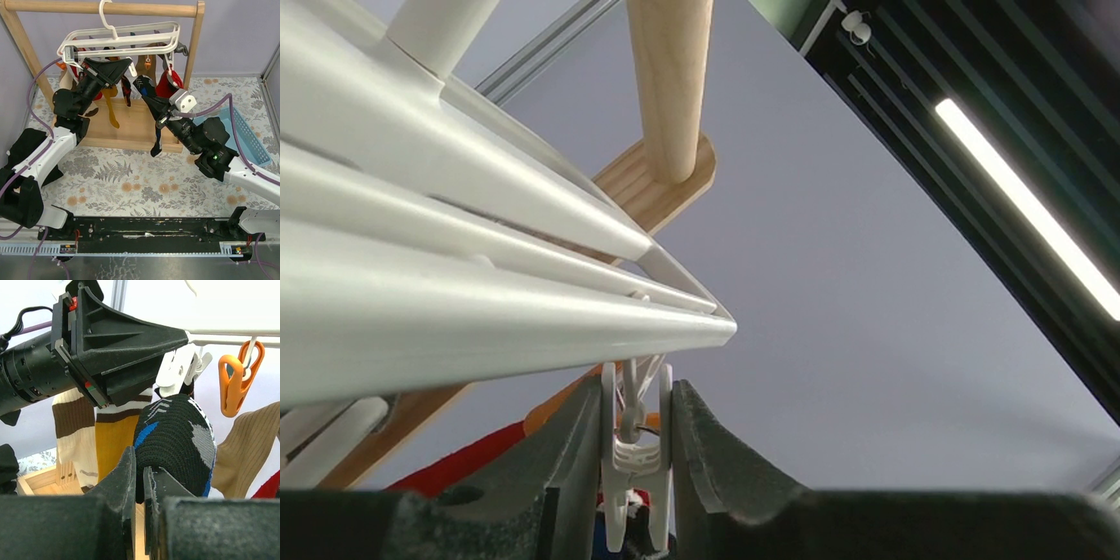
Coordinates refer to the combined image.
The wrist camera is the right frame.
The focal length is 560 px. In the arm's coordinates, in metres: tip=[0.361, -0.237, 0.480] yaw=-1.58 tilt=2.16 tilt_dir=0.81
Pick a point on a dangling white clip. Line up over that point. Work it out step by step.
Dangling white clip: pixel (635, 451)
Where the gripper would land: (636, 386)
Offset right in the picture ≈ 0.011 m
Offset up in the picture ≈ -0.009 m
Picture right, in the arm's axes = (cos(yaw), sin(yaw)) = (cos(-1.58), sin(-1.58)) = (-0.009, -1.000)
Picture up, in the arm's axes = (-sin(yaw), cos(yaw)) = (1.000, -0.009)
Move = offset right × picture right + offset up × picture up = 0.011 × (-0.009, -1.000) + (-0.009) × (1.000, -0.009) = (-0.009, -0.011) m
New position = tip + move = (0.361, -0.237) + (-0.009, -0.011) = (0.352, -0.248) m
Distance to move = √((-0.009)² + (-0.011)²) = 0.014 m
Lined up before the move (within 0.02 m)? 0.014 < 0.02, so yes
